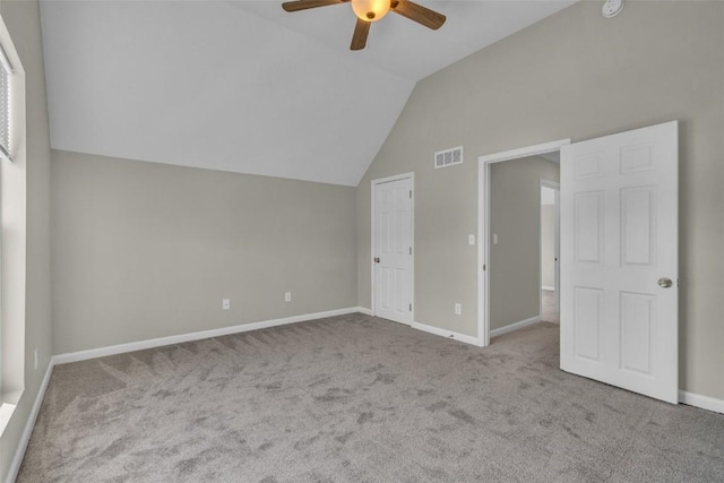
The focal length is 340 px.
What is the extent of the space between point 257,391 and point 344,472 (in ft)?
3.83

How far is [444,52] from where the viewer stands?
3754mm

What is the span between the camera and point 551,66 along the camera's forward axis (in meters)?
3.17

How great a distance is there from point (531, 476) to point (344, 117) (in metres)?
4.01

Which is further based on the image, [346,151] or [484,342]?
[346,151]

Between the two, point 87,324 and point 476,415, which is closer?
point 476,415

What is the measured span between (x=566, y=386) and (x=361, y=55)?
379 cm

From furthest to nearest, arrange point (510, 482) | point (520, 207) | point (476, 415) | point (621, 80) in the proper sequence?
point (520, 207) → point (621, 80) → point (476, 415) → point (510, 482)

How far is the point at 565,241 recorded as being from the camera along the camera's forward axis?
3051 mm

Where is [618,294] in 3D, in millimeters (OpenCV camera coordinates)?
(2041, 423, 2717)

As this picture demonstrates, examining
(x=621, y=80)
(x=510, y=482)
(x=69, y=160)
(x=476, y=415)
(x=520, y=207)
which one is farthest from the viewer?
(x=520, y=207)

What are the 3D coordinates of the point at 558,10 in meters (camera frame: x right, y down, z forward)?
(1.78, -2.09, 3.09)

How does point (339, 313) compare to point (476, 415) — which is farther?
point (339, 313)

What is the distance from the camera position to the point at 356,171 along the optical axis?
5246 mm

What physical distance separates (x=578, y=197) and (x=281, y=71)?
10.2ft

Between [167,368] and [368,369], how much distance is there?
1.85 metres

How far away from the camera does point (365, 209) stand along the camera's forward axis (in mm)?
5340

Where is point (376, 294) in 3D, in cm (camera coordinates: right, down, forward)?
(21, 81, 517)

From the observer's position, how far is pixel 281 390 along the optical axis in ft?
8.84

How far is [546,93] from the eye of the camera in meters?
3.21

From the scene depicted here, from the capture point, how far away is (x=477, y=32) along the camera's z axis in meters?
3.39

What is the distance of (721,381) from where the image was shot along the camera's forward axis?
2342mm

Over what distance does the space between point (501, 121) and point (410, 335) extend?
2626 mm
